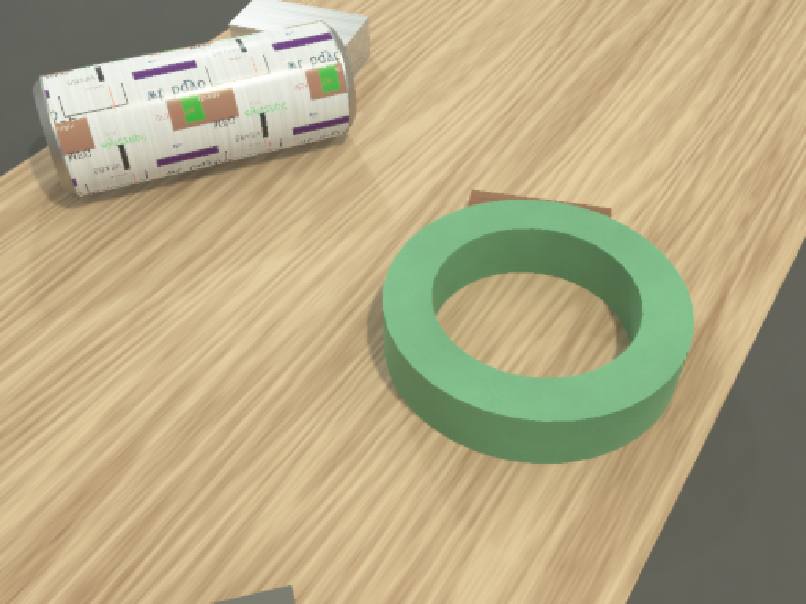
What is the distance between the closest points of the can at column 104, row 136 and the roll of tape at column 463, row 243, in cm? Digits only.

8.3

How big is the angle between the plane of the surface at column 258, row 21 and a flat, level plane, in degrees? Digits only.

2

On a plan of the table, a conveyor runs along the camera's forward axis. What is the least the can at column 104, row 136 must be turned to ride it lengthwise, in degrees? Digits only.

68

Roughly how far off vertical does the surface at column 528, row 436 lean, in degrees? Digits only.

0

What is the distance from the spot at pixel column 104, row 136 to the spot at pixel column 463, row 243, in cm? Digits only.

15.6

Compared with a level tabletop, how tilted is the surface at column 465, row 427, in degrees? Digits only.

90

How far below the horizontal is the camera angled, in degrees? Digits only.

46

